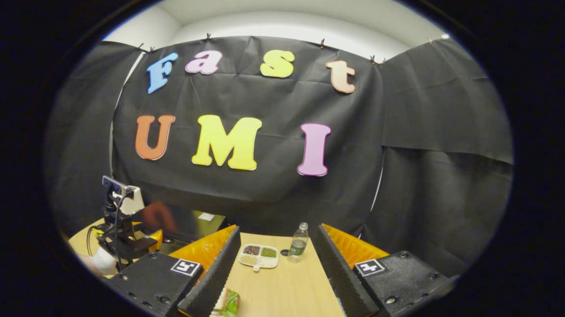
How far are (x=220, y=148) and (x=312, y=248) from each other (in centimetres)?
71.4

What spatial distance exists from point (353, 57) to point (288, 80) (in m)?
0.556

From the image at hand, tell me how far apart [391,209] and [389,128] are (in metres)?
0.514

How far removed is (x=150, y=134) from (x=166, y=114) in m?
0.176

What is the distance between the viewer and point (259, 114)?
77.4cm

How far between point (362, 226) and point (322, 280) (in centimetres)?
55.9

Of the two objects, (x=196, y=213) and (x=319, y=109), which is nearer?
(x=196, y=213)

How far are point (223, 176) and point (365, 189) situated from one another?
0.786 m

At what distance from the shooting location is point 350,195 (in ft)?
2.667

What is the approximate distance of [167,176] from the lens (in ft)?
2.353

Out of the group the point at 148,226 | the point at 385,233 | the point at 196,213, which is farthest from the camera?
the point at 385,233

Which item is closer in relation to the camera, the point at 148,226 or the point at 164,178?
the point at 148,226

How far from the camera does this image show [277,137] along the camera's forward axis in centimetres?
78.2

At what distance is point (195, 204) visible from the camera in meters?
0.745

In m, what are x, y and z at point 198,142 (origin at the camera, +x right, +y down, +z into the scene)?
(-0.435, -0.100, 0.738)

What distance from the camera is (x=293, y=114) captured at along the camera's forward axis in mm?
780

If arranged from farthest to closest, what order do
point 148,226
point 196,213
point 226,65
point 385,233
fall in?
point 226,65 → point 385,233 → point 196,213 → point 148,226

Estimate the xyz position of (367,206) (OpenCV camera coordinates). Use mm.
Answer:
(510, 314, 811)

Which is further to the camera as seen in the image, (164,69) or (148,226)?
(164,69)

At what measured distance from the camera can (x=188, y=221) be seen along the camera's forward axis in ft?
1.441

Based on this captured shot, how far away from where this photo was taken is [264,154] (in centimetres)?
77.8

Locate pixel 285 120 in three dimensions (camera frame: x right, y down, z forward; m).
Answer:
(0.015, -0.217, 0.781)

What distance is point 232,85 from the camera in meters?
0.748
